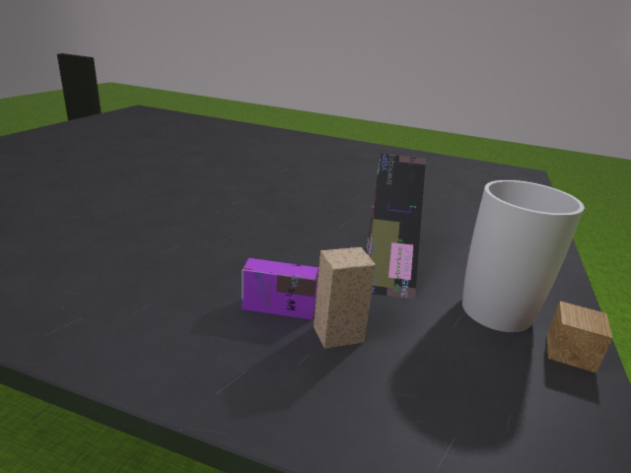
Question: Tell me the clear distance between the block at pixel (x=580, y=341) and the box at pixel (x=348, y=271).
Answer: ~19.1 cm

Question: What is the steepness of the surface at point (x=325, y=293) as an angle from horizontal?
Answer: ~89°

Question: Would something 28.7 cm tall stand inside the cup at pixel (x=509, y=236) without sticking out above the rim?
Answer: no

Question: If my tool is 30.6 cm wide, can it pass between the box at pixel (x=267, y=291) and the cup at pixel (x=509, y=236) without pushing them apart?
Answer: no

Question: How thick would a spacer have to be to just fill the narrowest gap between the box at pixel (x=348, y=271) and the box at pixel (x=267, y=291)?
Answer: ~1.2 cm

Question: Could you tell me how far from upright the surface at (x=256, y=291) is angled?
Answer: ~0°

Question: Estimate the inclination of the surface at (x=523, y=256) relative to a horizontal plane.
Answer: ~89°

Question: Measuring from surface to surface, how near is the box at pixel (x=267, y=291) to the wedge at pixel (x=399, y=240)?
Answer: ~7.1 cm

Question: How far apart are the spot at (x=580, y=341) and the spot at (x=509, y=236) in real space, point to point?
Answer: ~12.3 cm

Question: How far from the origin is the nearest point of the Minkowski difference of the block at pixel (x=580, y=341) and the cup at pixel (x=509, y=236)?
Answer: ~1.3 cm

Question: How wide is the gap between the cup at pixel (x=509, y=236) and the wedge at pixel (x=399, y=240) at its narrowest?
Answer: ~5.5 cm

